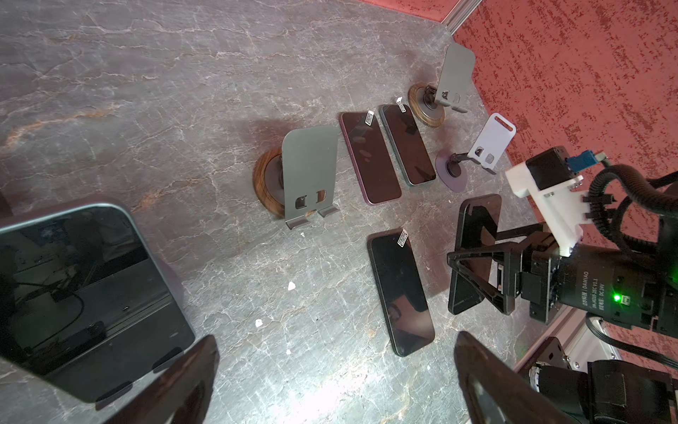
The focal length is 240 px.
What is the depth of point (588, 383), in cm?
31.5
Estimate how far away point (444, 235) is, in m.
0.412
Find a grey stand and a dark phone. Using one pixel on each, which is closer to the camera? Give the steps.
Grey stand: pixel (309, 145), depth ≈ 24.6 cm
Dark phone: pixel (399, 121), depth ≈ 43.4 cm
Comparison: 24.6 < 43.4
Closer: grey stand
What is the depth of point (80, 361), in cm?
14.5
